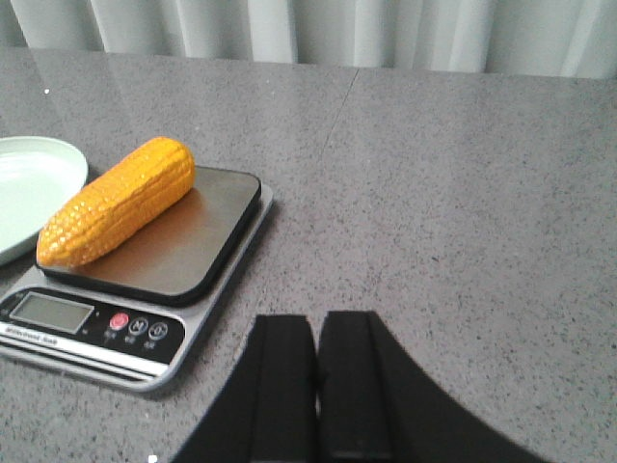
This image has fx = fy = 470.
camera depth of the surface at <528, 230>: 39.3 cm
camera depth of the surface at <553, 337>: 31.3 cm
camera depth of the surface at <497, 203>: 42.1 cm
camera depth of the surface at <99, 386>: 30.2 cm
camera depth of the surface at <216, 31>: 71.0 cm
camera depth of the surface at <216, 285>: 33.4 cm
